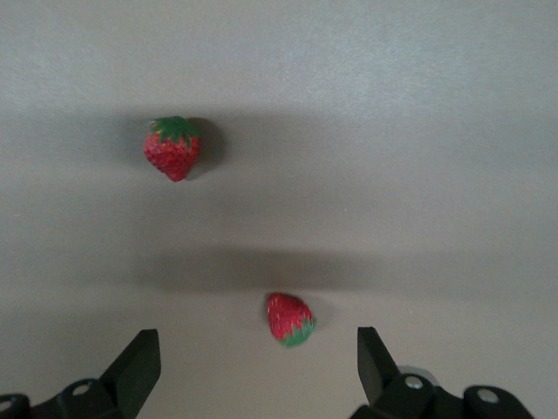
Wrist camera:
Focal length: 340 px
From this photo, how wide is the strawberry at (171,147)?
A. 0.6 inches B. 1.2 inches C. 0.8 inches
B
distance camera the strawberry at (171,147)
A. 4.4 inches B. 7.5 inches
B
